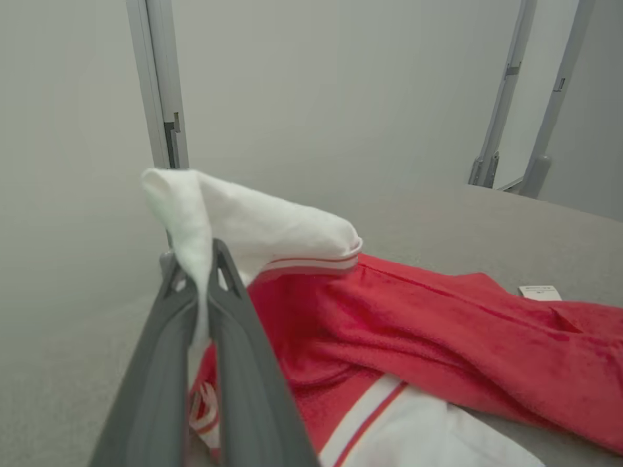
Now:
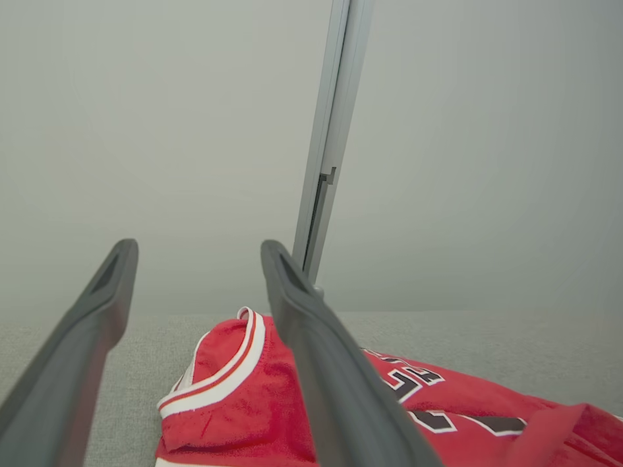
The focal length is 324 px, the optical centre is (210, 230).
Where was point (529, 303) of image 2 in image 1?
[393, 195]
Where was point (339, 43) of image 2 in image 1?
out of view
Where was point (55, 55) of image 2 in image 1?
out of view
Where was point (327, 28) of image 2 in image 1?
out of view
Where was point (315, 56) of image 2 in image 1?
out of view
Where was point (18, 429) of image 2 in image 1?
on the gripper
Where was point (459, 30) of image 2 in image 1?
out of view
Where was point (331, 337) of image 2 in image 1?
on the gripper
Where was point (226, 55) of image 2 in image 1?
out of view
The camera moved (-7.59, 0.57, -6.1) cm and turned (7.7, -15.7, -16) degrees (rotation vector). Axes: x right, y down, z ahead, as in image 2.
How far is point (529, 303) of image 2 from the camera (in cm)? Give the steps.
Same point in image 1: (393, 195)
Lens distortion: too large to triangulate
Depth by eye ~ 76.7 cm
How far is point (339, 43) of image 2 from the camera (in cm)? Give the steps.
Same point in image 1: out of view, so can't triangulate
Depth by eye ~ 54.4 cm
